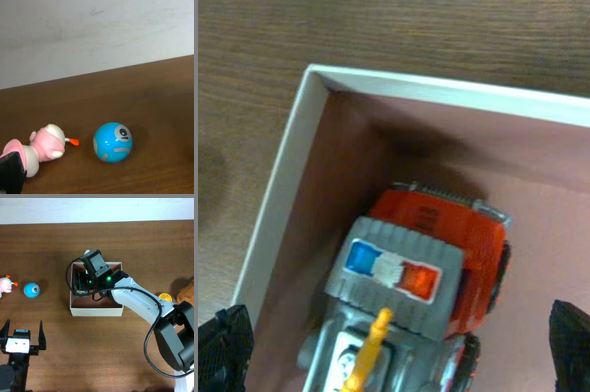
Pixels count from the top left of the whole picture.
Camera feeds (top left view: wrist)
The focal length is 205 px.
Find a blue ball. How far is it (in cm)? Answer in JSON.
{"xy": [113, 142], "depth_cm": 28.6}
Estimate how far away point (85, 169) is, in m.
0.315
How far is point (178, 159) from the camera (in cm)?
30.3
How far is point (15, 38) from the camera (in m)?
0.575
